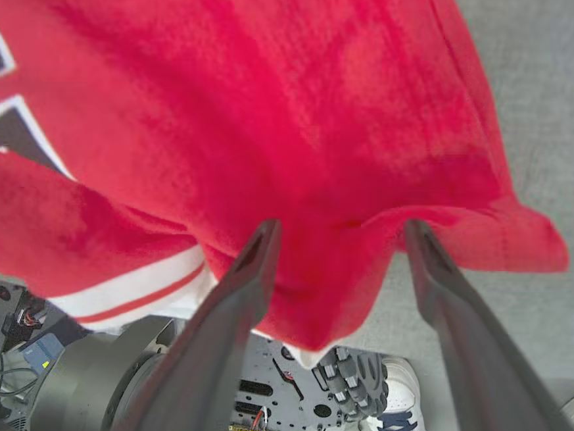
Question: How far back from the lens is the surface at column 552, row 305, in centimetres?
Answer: Depth: 12.2 cm.

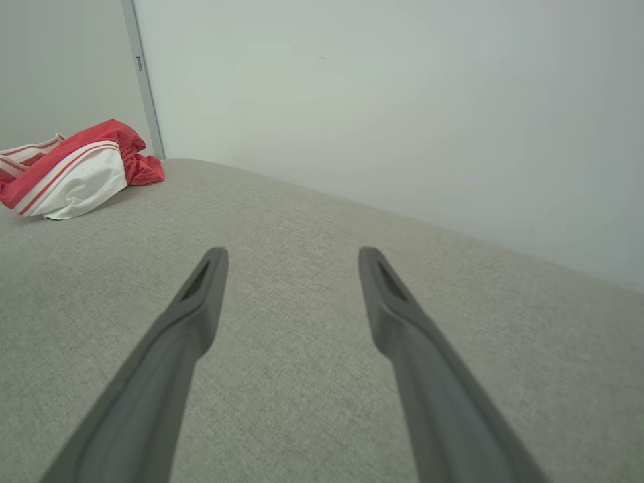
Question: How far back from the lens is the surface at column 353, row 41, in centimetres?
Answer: Depth: 53.2 cm.

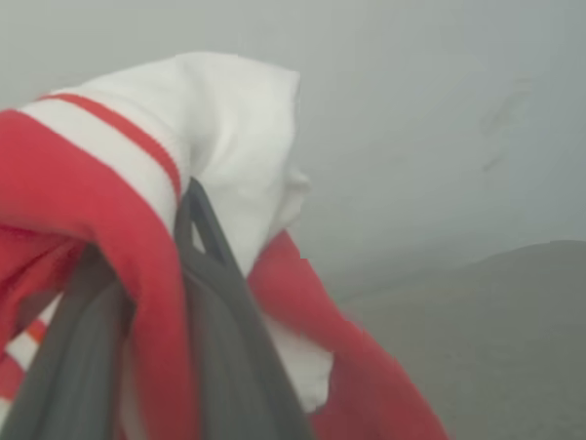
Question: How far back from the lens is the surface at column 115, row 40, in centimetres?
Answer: Depth: 43.9 cm.

